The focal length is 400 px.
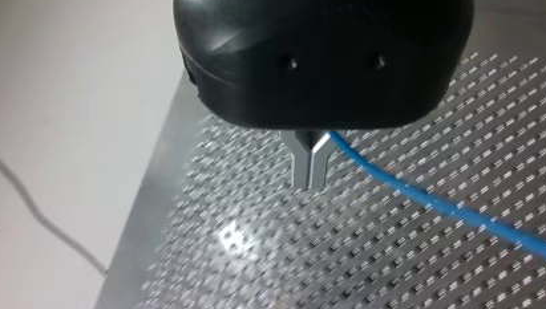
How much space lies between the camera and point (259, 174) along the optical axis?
0.45m

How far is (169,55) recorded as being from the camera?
55.7 cm

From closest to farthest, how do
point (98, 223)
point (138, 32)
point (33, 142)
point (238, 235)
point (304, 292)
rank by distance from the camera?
1. point (304, 292)
2. point (238, 235)
3. point (98, 223)
4. point (33, 142)
5. point (138, 32)

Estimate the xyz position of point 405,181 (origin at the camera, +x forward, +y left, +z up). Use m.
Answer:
(0.409, -0.135, -0.027)

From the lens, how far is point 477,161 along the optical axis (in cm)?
40.5

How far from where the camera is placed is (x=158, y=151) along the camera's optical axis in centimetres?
48.6

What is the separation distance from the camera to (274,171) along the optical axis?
445 millimetres

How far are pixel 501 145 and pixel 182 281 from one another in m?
0.35

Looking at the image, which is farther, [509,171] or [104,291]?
[104,291]

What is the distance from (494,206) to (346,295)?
6.52 inches

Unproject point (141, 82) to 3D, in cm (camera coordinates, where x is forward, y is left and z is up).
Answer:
(54.4, 17.5, 9.6)

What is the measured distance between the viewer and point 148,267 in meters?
0.43

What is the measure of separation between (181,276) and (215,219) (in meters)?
0.07

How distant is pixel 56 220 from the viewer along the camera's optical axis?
478mm

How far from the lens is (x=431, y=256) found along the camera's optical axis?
1.238ft

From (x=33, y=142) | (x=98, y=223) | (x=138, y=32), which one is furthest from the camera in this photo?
(x=138, y=32)

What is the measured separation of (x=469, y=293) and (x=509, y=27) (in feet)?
0.99

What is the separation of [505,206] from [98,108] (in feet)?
1.61

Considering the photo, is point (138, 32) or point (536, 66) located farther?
point (138, 32)

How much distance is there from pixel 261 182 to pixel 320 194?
0.221 feet

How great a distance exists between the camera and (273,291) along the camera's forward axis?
39.4 cm

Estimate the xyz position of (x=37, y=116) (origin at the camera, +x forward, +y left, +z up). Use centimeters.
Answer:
(55.5, 31.9, 5.2)
